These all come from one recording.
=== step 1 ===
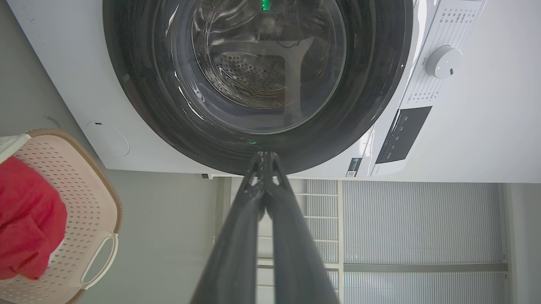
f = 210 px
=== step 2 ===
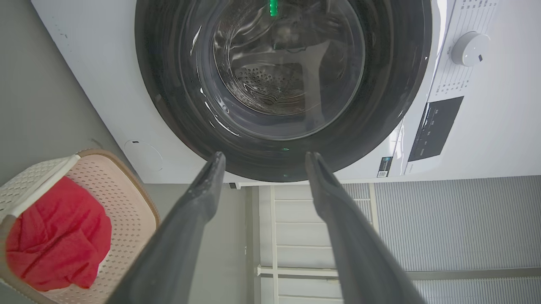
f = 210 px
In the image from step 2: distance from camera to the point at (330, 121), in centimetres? Its depth is about 45 cm.
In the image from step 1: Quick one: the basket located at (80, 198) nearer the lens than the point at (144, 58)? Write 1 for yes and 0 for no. 0
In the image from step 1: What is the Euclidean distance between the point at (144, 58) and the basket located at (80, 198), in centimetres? Around 37 cm, point to point.
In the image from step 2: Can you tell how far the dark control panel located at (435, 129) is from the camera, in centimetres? Estimated at 48 cm.
